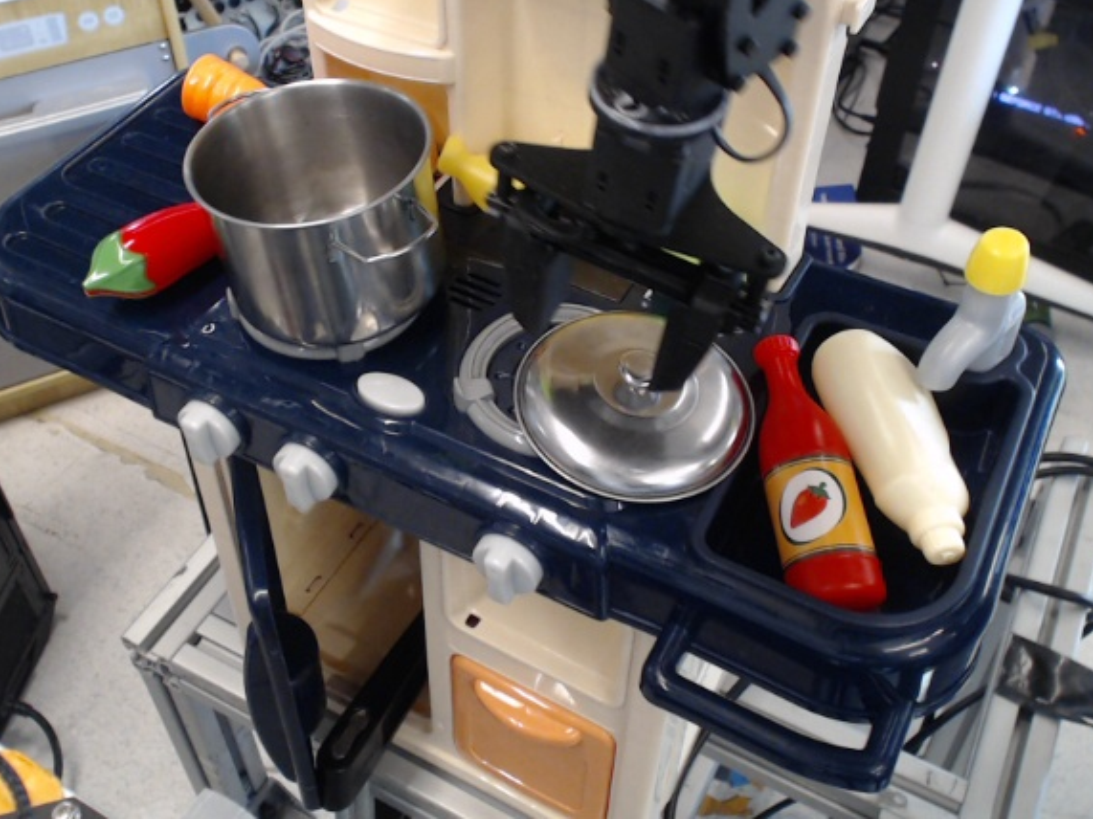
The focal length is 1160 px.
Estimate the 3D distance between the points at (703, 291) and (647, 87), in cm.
7.3
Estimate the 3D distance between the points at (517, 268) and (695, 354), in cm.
6.7
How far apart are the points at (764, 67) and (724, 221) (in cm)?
5.5
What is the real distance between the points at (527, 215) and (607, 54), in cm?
7.1
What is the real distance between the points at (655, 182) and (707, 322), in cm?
5.1
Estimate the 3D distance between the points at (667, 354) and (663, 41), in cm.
11.5
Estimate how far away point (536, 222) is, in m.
0.39
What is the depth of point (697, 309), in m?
0.37
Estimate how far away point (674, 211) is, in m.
0.36
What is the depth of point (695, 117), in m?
0.33
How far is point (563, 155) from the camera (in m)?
0.38
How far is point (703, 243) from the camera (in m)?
0.36
